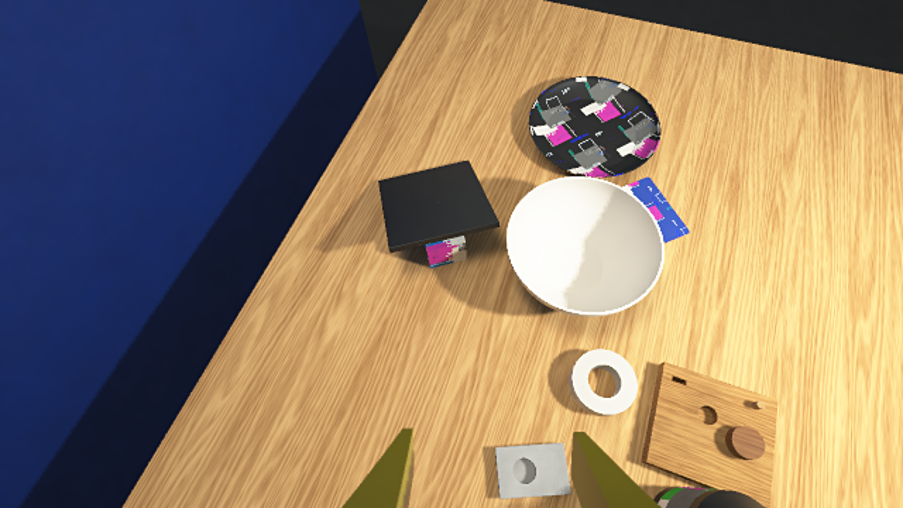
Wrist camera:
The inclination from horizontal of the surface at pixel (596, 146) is 0°.
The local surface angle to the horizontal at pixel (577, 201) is 57°.
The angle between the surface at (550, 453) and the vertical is 90°.
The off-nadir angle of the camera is 26°.
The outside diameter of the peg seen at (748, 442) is 2.8 cm.
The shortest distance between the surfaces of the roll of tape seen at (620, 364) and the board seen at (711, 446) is 2.1 cm.
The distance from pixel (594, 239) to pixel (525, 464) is 25.1 cm.
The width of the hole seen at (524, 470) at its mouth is 2.2 cm.
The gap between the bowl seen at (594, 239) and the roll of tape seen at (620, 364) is 3.6 cm.
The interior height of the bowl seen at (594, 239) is 6.2 cm.
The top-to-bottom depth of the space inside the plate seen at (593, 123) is 1.6 cm.
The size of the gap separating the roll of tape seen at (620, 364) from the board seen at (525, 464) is 3.9 cm.
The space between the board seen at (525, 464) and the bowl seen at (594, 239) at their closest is 11.9 cm.
